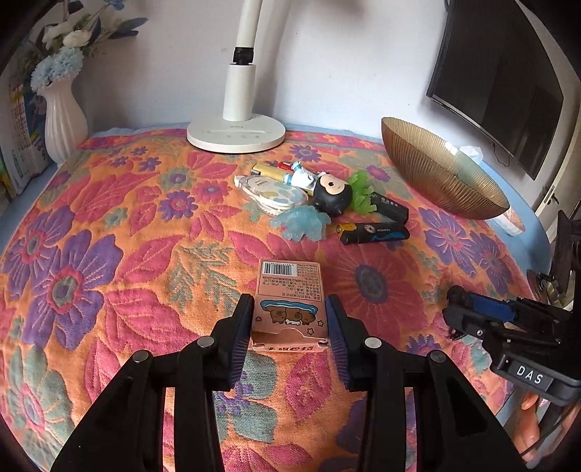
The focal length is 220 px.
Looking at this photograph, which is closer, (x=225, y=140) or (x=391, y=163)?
(x=225, y=140)

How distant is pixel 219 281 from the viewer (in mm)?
150

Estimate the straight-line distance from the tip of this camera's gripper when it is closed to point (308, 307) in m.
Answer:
0.018

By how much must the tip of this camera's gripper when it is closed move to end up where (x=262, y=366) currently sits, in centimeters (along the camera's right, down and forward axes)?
(-1.5, 3.7, -1.5)

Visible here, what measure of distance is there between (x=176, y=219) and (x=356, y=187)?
0.176 meters

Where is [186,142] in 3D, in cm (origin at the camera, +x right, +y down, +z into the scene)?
(-14.9, -14.8, 28.1)

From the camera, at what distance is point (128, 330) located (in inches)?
4.27

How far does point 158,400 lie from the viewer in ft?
0.172

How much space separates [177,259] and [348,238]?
0.463 feet

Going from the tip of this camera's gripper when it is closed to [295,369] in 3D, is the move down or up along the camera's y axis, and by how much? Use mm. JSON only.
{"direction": "down", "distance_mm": 40}

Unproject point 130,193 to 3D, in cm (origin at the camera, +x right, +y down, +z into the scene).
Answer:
(-16.8, -5.3, 19.2)

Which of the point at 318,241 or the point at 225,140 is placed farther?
the point at 225,140

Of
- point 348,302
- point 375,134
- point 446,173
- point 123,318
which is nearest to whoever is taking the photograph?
point 123,318

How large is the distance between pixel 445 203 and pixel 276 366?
28.1 cm

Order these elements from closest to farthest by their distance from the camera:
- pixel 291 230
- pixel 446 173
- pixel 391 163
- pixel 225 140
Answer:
pixel 291 230, pixel 446 173, pixel 225 140, pixel 391 163

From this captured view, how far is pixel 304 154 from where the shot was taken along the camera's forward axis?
307 mm

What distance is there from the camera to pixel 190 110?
36.0 cm

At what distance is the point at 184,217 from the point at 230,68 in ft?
0.845

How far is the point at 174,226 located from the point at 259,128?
0.221 metres

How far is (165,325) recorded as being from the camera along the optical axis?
0.389ft

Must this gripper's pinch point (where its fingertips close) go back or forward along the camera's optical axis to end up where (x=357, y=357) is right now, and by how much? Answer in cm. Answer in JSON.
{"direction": "back", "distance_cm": 6.1}

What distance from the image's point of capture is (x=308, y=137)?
351 millimetres

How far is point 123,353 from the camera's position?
0.097 m

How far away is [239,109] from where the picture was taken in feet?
1.028

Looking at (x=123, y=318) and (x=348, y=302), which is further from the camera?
(x=348, y=302)

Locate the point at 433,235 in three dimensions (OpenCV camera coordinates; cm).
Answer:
(17.7, -0.8, 23.0)

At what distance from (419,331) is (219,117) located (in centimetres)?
40.8
